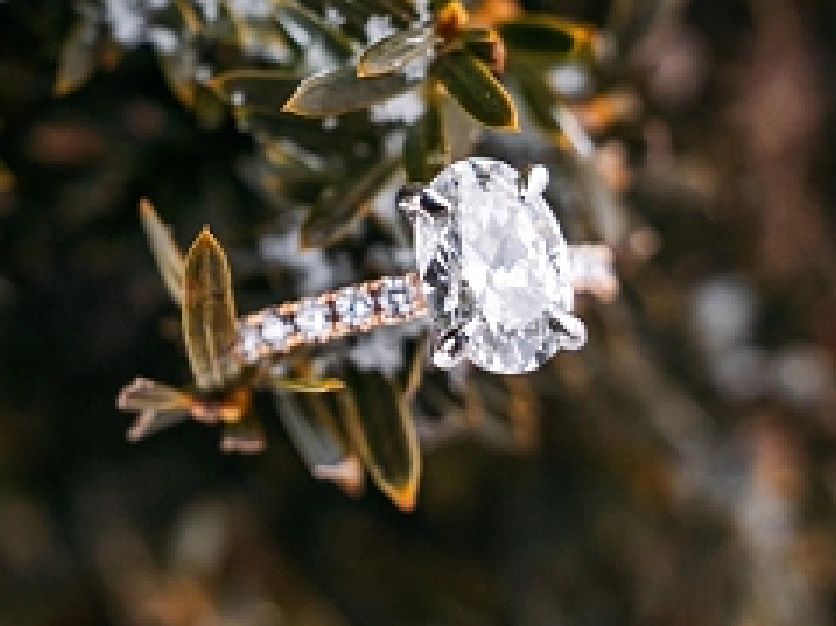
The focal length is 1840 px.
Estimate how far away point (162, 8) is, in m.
0.103
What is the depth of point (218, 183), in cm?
11.2
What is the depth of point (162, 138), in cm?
11.6
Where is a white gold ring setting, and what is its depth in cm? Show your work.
Pixel: (463, 278)
Edges: (243, 337), (606, 246)
Apparent span = √((606 − 243)² + (337 − 246)²) = 374 px
True span ≈ 1.8 cm
Distance = focal length × true span ÷ apparent span = 1840 × 1.8 ÷ 374 = 8.9 cm
